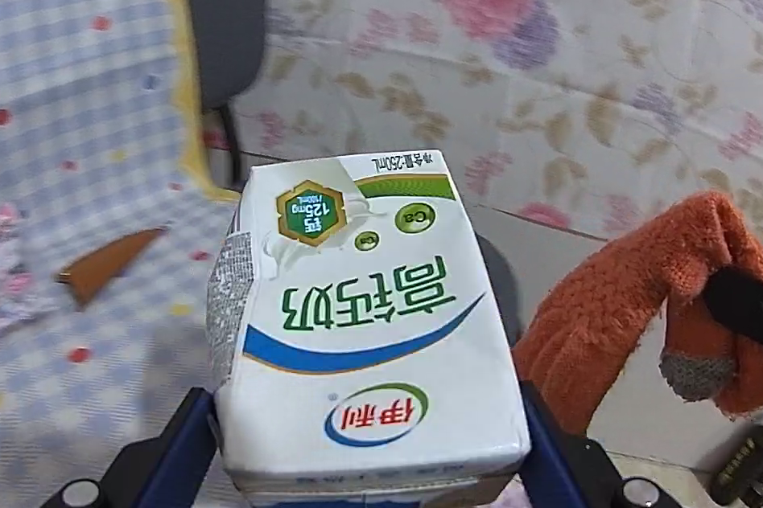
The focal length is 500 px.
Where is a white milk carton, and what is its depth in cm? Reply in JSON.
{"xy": [362, 325], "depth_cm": 11.8}
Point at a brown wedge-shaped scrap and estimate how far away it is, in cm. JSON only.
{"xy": [109, 265], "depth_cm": 36.2}
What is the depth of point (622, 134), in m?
0.543
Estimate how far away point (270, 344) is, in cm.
11.7
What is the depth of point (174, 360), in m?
0.293
